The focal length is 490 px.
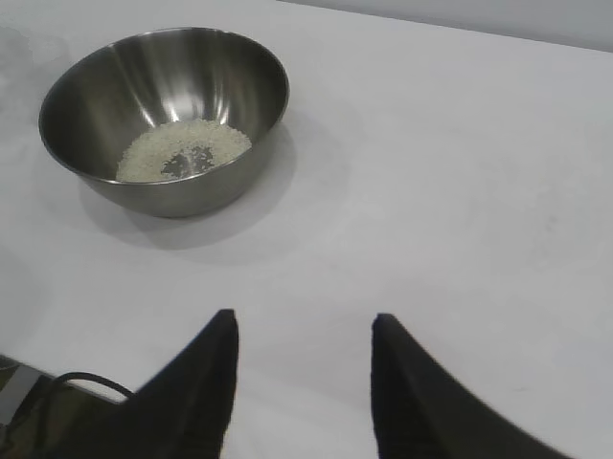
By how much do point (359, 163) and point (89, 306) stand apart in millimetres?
203

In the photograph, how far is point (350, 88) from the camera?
420mm

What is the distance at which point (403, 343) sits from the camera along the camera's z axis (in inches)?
4.08

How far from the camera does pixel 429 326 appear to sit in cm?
27.9

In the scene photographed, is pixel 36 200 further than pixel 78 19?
No

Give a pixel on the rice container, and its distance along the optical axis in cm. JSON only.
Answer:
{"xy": [165, 115], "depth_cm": 38.3}

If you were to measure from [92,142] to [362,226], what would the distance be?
194 mm

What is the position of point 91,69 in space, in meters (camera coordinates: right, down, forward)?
(-0.153, -0.105, 0.347)

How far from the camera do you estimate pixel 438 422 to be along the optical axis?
3.02 inches

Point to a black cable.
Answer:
(82, 376)

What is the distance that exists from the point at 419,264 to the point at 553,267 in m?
0.081

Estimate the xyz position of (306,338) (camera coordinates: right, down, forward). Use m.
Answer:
(-0.002, 0.067, 0.274)

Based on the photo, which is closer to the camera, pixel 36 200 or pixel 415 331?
pixel 415 331

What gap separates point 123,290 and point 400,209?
0.604 ft

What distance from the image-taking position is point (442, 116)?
1.297 ft

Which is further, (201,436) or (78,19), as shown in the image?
(78,19)

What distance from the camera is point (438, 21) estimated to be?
0.514 metres

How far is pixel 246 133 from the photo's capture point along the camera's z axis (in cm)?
37.3

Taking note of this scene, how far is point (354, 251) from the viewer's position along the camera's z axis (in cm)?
31.2
